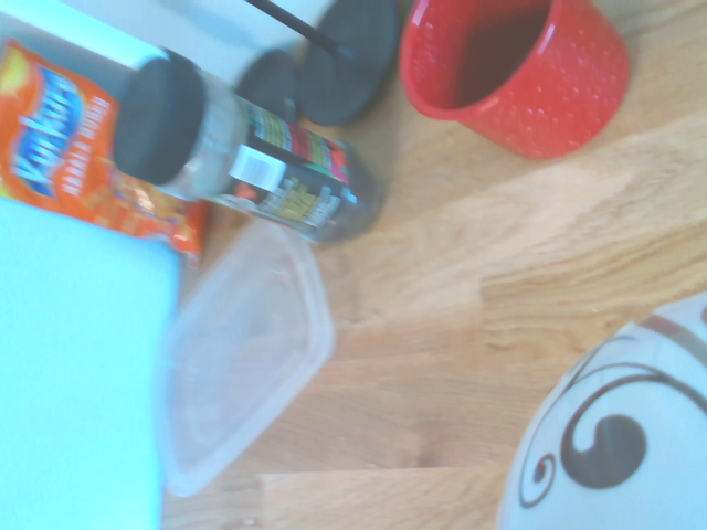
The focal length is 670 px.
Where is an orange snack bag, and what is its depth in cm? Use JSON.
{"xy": [87, 166], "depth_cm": 59.0}
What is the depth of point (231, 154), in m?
0.37
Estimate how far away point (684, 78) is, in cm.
31.9
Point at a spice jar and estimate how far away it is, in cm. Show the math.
Pixel: (243, 155)
Endpoints: (122, 99), (371, 223)
Span in the image = √((371 - 122)² + (223 - 99)²) = 278 px
Real span ≈ 17.1 cm
Distance from the camera = focal length × real span / span in the image = 670 × 17.1 / 278 = 41.2 cm
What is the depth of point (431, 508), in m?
0.37
